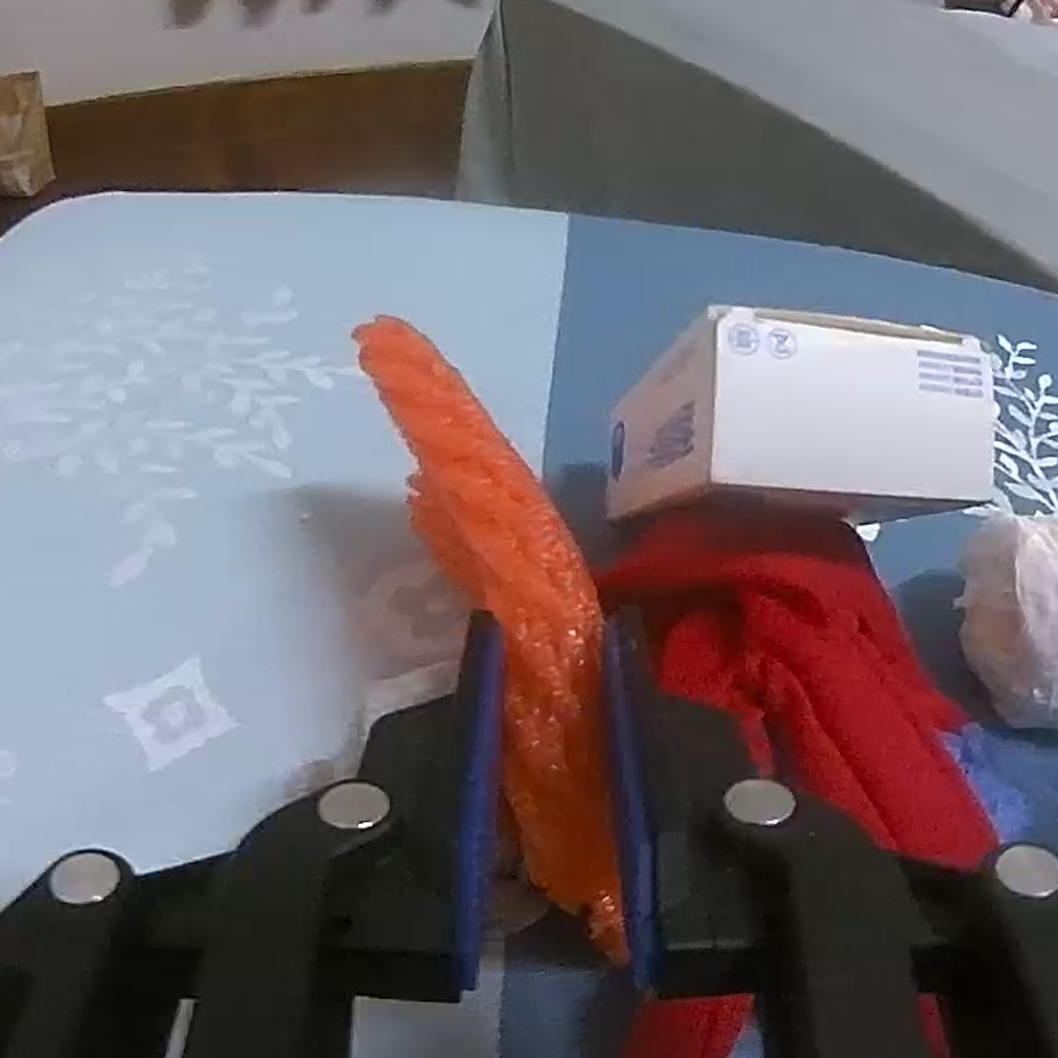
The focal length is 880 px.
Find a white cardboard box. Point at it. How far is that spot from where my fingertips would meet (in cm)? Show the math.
Where the fingertips would meet: at (548, 639), depth ≈ 13.1 cm
White cardboard box: at (818, 430), depth ≈ 14.1 cm
Forward = object depth - fingertip depth = 14.1 - 13.1 = 1.0 cm
Right of the fingertips ≈ 4.5 cm
Down from the fingertips ≈ -3.1 cm
Straight-line distance = √(forward² + right² + down²) = √(1.0² + 4.5² + (-3.1)²) = 5.6 cm
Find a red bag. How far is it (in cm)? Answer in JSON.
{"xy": [782, 682], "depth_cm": 13.5}
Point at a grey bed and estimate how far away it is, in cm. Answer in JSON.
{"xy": [1055, 178], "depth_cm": 74.6}
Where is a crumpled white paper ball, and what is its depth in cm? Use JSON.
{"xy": [1055, 624], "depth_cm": 17.1}
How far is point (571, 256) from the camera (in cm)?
36.7
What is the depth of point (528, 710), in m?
0.124
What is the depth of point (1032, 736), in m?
0.185
